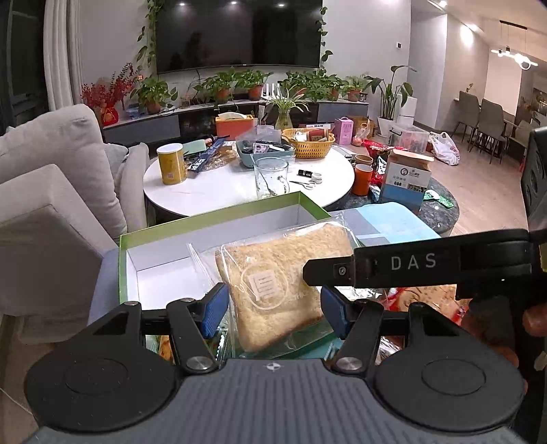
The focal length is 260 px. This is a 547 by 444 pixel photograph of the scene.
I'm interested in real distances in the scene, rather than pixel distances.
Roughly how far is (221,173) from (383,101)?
2.639 meters

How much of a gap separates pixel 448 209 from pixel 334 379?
105.8 cm

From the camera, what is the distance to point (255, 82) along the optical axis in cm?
203.9

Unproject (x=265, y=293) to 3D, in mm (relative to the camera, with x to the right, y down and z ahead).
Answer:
(-4, 38, 148)

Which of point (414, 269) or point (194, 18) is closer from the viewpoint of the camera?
point (414, 269)

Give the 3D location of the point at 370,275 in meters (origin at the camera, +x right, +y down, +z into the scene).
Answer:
(0.045, 0.021, 0.110)

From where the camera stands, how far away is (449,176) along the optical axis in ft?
6.636

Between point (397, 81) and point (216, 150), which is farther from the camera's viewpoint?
point (397, 81)

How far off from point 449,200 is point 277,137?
76.8cm

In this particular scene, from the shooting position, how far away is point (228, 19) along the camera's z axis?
166.1 centimetres

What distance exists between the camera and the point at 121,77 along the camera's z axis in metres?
1.604

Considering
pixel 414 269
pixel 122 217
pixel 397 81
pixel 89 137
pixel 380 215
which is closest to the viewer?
pixel 414 269

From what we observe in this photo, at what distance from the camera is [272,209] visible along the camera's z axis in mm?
379

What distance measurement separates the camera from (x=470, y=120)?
2.762m

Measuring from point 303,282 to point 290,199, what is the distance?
0.794 ft

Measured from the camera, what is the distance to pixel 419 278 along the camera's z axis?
9.0 centimetres

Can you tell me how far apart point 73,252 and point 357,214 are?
0.505 m

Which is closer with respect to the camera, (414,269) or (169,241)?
(414,269)

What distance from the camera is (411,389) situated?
0.151 feet

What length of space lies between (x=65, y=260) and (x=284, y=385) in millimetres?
450

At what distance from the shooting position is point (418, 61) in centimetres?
268.2

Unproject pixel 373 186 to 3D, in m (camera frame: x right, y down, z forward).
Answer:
(0.375, -0.159, 0.886)

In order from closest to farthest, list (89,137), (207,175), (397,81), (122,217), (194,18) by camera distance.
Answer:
(89,137), (122,217), (207,175), (194,18), (397,81)
